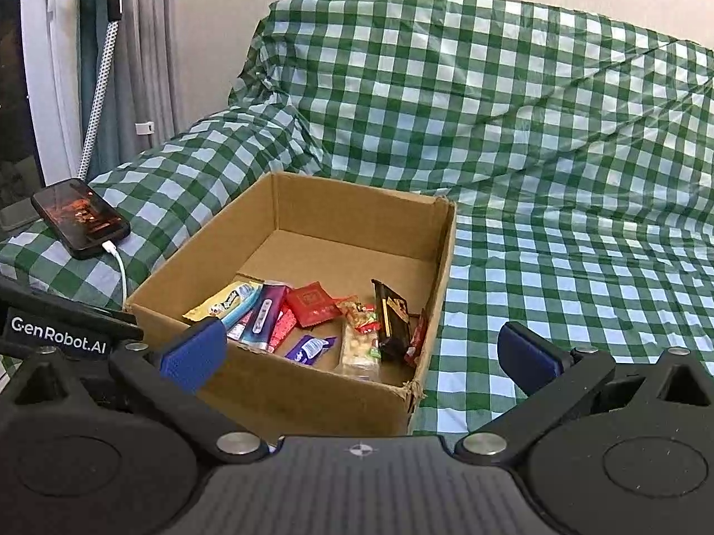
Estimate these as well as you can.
Operator: Need the closer of the red pack at (308, 302) and the cardboard box at (296, 231) to the camera.
Robot: The red pack
Operator: width of the red pack at (308, 302)?
Robot: 0.048 meters
Operator: Can you measure the red pack at (308, 302) to the cardboard box at (296, 231)?
Robot: 0.181 meters
